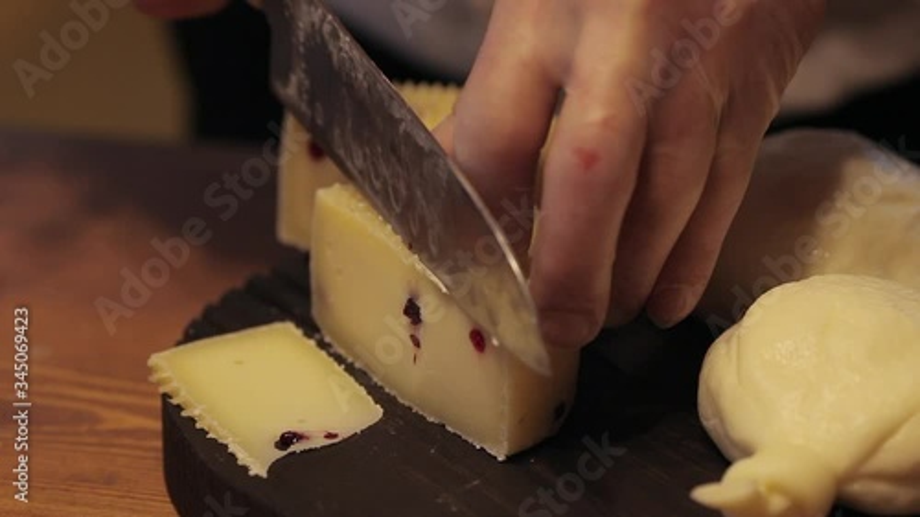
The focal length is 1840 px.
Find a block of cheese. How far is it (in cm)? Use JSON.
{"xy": [424, 333], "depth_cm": 44.8}
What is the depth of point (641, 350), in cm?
47.1
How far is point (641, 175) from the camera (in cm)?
40.8
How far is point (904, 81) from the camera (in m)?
0.56
